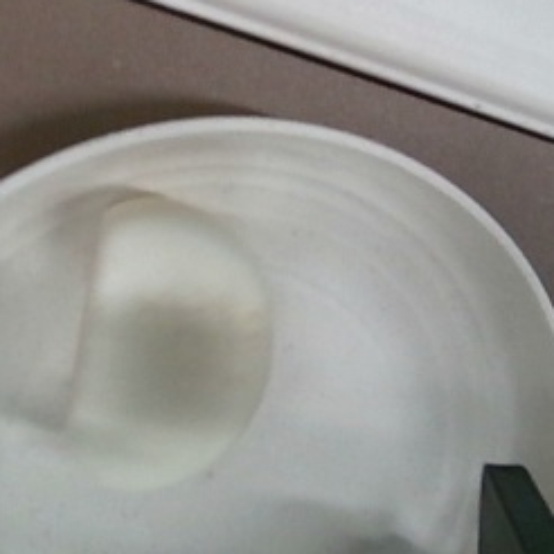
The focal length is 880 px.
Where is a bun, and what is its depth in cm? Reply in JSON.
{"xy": [163, 338], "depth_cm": 21.3}
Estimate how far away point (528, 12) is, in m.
0.231
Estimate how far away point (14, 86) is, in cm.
20.1
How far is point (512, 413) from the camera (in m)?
0.240
